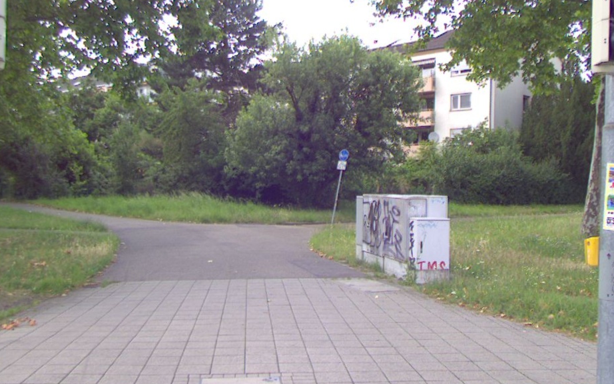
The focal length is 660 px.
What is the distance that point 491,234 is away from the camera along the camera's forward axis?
62.1ft

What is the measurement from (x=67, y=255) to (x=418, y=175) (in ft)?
128

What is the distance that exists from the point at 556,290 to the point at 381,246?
4.33 m

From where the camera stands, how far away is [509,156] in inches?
1723

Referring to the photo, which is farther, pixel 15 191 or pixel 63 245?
pixel 15 191

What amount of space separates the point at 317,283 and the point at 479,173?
3303cm

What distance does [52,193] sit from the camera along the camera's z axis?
133 feet

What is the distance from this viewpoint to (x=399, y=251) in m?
11.6

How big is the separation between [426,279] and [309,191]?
22643 mm

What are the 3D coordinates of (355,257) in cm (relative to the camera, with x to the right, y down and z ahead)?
(97, 125, 1324)

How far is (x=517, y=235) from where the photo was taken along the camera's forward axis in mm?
18637

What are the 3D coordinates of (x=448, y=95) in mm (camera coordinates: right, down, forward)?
(11584, -7657, 54829)

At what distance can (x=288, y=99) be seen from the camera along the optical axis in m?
29.7

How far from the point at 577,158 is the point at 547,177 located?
4194 mm

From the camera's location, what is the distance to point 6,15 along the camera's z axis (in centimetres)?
444

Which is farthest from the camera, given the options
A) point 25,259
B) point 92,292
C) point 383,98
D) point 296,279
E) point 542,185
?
point 542,185

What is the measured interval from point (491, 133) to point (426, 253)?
41.7m

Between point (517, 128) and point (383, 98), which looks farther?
point (517, 128)

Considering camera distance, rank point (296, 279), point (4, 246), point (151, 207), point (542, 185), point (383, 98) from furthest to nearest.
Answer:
point (542, 185)
point (383, 98)
point (151, 207)
point (4, 246)
point (296, 279)

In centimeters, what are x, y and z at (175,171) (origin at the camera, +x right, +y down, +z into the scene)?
(-740, -112, 3691)

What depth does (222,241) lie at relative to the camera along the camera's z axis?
59.7 ft

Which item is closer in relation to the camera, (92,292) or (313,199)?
(92,292)

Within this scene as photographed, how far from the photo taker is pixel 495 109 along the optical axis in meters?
51.8
